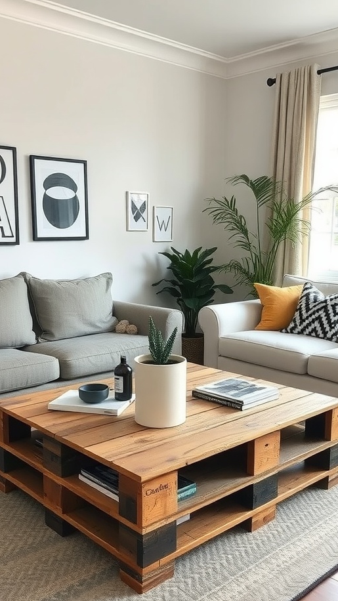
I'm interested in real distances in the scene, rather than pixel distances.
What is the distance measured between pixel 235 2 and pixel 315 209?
171 centimetres

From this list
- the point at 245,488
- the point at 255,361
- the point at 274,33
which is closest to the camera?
the point at 245,488

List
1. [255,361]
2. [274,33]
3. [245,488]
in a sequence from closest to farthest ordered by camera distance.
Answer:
[245,488], [255,361], [274,33]

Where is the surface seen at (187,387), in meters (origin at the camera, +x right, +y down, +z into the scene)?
(0.09, 0.41, 2.57)

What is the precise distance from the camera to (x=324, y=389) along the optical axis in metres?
3.27

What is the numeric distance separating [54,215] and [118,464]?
2.63 meters

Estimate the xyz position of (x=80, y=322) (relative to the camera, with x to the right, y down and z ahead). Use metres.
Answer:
(-0.60, 0.15, 3.70)

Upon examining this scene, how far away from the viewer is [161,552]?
67.3 inches

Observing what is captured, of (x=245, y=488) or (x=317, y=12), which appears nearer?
(x=245, y=488)

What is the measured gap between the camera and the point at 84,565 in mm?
1838

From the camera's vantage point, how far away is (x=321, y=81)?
4391mm

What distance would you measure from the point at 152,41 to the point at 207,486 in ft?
11.9

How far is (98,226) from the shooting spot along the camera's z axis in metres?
4.29

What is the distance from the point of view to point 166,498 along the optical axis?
1.70m

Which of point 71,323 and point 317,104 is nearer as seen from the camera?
point 71,323

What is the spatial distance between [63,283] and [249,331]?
137 centimetres

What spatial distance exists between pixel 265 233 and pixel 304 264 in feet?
1.59

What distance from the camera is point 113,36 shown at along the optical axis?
4.17 m

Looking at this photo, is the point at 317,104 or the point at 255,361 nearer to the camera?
the point at 255,361

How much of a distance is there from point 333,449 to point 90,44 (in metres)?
3.32

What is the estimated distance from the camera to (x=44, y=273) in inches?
157

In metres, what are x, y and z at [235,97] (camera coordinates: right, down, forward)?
(0.62, -1.87, 5.07)

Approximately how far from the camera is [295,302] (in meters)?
3.97
